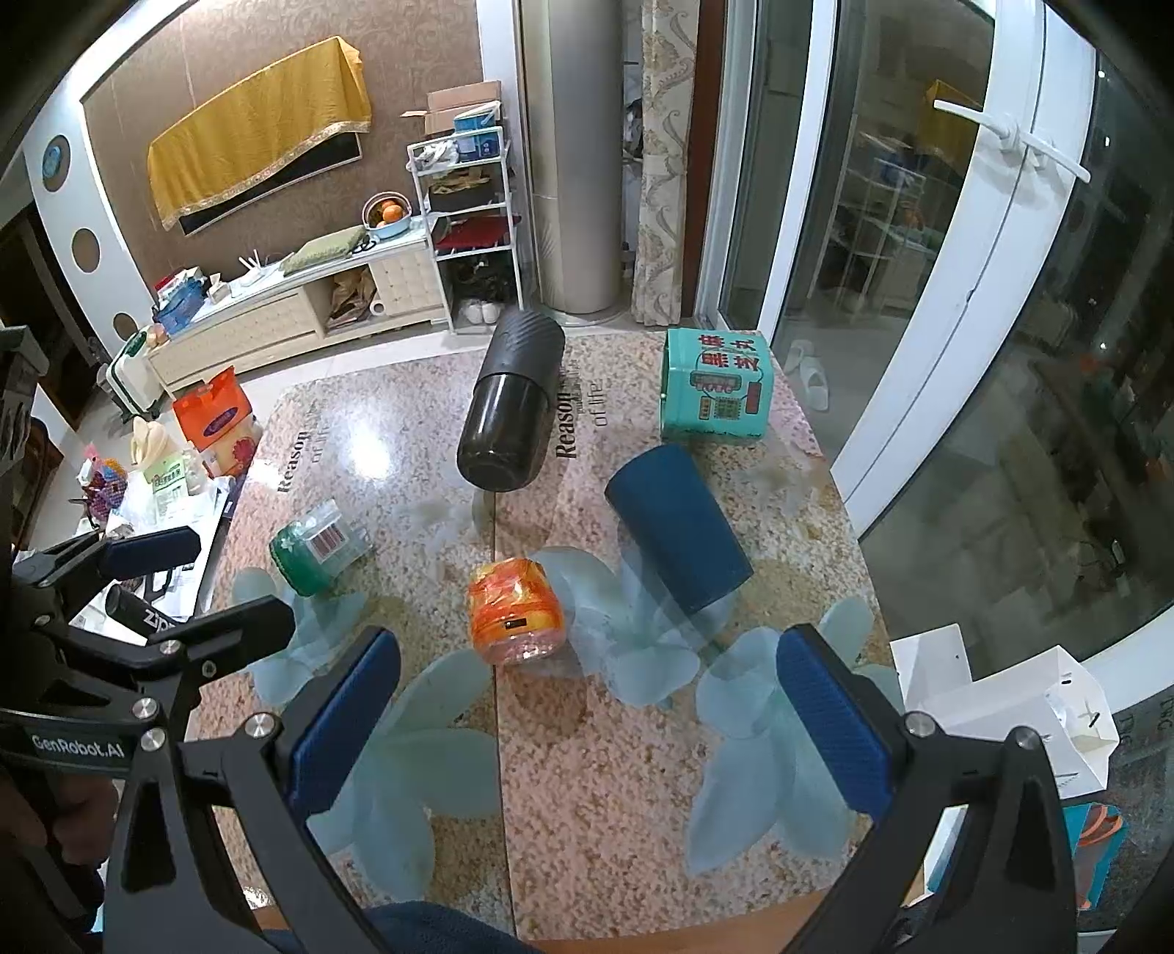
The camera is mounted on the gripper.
The arm must reach the green jar at (315,551), starting from the black cylinder at (507,408); which direction across the image is that, right or left?
(1) right (2) left
(2) left
Which direction should a lid resting on the green jar at (315,551) be shifted in the image to cover the dark blue cup instead, right or left?
(1) left (2) right
(2) right
